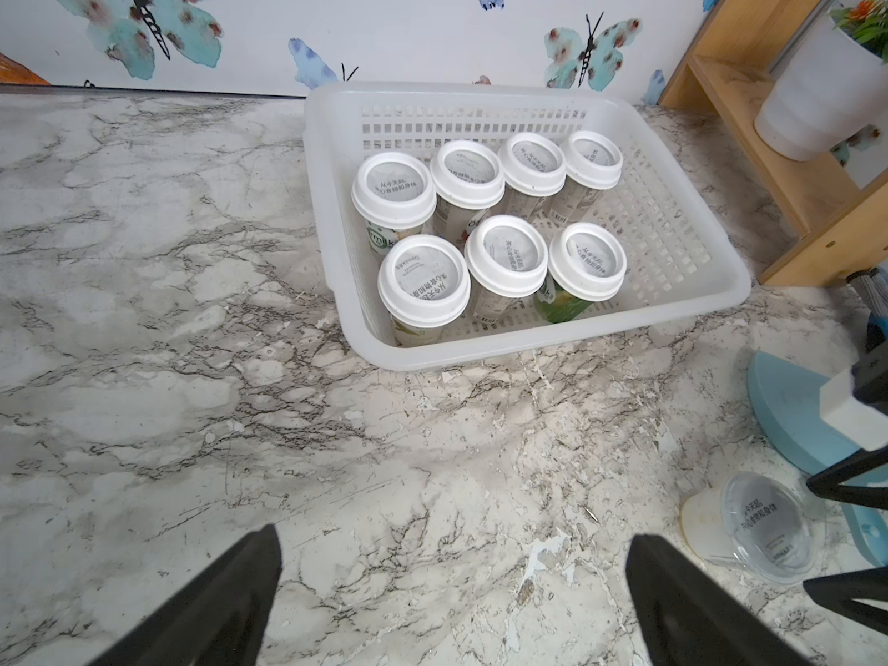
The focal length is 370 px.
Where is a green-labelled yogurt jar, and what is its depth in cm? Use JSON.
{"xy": [588, 262], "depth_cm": 31.5}
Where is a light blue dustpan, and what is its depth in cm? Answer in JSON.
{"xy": [785, 387], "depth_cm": 39.1}
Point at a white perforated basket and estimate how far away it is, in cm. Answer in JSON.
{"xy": [688, 276], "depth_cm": 34.1}
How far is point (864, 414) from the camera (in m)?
0.18
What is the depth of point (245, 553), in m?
0.09
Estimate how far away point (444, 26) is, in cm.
47.7
